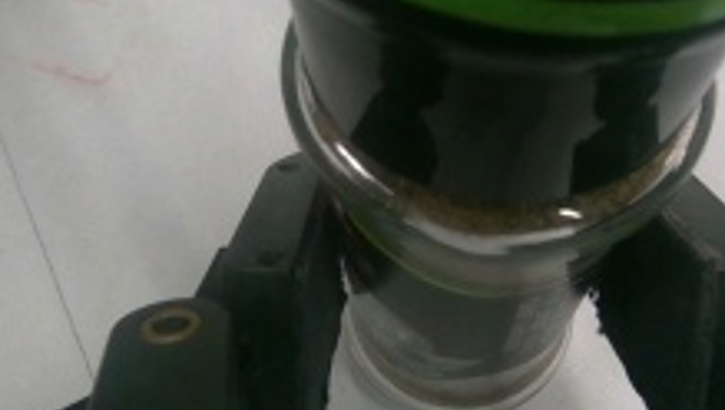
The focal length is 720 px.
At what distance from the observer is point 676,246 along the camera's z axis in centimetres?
7.5

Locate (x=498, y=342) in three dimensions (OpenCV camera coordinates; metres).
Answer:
(0.015, 0.015, 0.079)

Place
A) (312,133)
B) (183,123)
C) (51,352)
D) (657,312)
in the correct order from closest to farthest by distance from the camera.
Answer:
(312,133), (657,312), (51,352), (183,123)

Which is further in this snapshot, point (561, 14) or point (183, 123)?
point (183, 123)

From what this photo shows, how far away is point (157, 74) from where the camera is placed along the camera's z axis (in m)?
0.17

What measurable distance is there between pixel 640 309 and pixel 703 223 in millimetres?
14

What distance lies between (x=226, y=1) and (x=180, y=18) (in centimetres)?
1.2

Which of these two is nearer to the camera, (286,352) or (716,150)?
(286,352)

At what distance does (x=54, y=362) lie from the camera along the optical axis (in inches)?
5.49

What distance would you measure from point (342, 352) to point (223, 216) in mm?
43

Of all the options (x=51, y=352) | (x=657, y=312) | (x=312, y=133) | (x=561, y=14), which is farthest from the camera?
(x=51, y=352)

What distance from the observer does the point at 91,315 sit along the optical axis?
0.14 meters

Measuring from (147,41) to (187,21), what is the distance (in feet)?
0.04

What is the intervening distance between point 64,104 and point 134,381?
0.12m

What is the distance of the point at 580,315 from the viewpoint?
0.437 ft

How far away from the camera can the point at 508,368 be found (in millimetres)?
91

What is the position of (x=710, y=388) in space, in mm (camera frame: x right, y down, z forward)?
(35, 18, 71)

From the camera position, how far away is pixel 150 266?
0.483ft

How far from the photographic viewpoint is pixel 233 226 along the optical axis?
150 millimetres

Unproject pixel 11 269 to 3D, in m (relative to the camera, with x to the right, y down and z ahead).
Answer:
(-0.070, 0.013, 0.149)

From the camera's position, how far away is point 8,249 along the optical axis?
0.494ft

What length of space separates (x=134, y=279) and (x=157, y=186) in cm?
2.1
